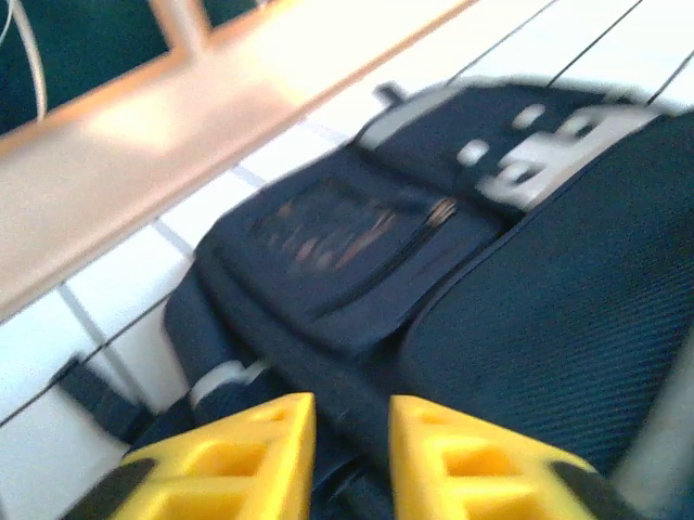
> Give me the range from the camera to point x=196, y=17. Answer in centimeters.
41.0 centimeters.
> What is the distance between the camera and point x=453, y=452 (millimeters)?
70 millimeters.
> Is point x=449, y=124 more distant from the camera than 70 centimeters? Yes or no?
No.
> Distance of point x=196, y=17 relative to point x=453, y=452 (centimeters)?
46.2 centimeters.
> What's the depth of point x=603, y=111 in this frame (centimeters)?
28.4 centimeters.
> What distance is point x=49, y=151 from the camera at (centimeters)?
37.2 centimeters.
